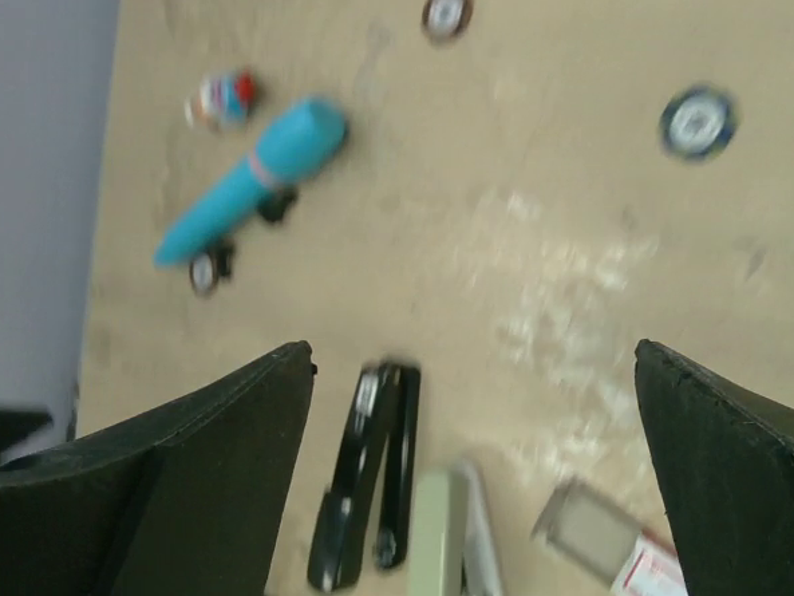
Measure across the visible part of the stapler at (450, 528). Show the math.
True span: about 5.0 cm
Edge pixels: (414, 528), (490, 528)
Span in the image = 490 - 414 = 76 px
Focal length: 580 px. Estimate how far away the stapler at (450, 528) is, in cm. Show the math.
Depth = focal length * true span / span in the image = 580 * 5.0 / 76 = 38.2 cm
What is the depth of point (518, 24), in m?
0.371
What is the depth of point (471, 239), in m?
0.387
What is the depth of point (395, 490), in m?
0.403
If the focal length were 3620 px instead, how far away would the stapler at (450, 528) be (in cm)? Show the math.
Depth = focal length * true span / span in the image = 3620 * 5.0 / 76 = 238.2 cm
